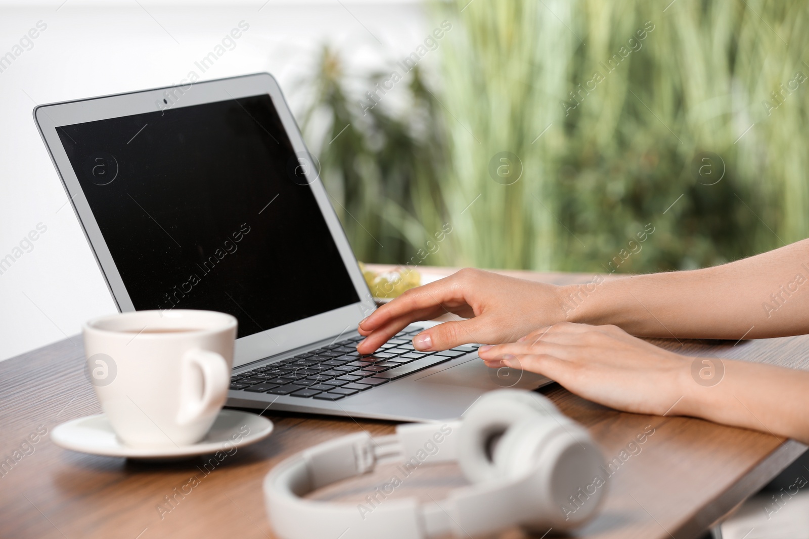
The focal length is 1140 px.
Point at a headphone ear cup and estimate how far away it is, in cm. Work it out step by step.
Pixel: (553, 470)
Edge pixels: (524, 420), (583, 522)
Size in the image = √((583 - 524)² + (522 - 420)²) = 118 px
Physical size ≈ 6.5 cm
Distance = focal length · physical size / size in the image = 1140 · 6.5 / 118 = 62.8 cm
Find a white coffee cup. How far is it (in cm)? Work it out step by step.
Pixel: (160, 373)
Edge pixels: (91, 379), (231, 366)
Size in the image = √((231 - 91)² + (379 - 366)²) = 141 px
Physical size ≈ 8.8 cm
Distance = focal length · physical size / size in the image = 1140 · 8.8 / 141 = 71.1 cm
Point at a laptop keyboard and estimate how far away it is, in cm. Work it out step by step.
Pixel: (345, 369)
Edge pixels: (230, 385), (478, 347)
Size in the image = √((478 - 230)² + (385 - 347)²) = 251 px
Physical size ≈ 19.8 cm
Distance = focal length · physical size / size in the image = 1140 · 19.8 / 251 = 89.9 cm
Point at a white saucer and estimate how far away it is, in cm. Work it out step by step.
Pixel: (113, 447)
Edge pixels: (53, 440), (272, 431)
Size in the image = √((272 - 53)² + (440 - 431)²) = 219 px
Physical size ≈ 14.2 cm
Distance = focal length · physical size / size in the image = 1140 · 14.2 / 219 = 73.9 cm
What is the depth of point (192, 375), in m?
0.709
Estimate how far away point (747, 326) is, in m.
0.966
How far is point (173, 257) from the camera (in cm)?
92.1
